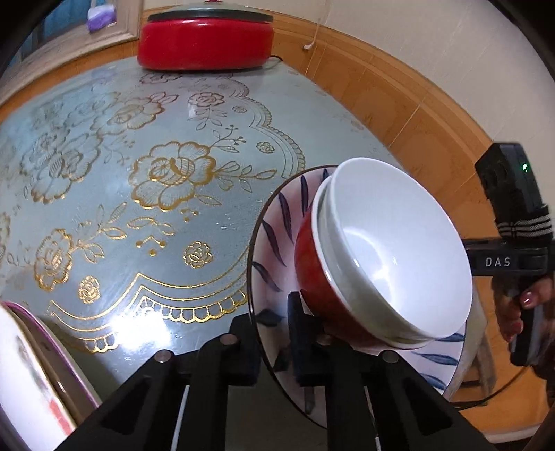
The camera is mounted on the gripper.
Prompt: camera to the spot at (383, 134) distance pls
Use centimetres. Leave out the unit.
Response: 90.7

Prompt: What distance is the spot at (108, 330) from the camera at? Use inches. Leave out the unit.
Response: 4.0

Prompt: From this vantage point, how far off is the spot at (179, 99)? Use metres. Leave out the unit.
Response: 0.238

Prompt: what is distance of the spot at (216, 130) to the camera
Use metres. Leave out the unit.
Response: 0.217

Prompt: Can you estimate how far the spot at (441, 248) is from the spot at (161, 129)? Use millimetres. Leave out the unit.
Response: 298

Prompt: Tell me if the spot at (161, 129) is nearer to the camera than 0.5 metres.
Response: yes

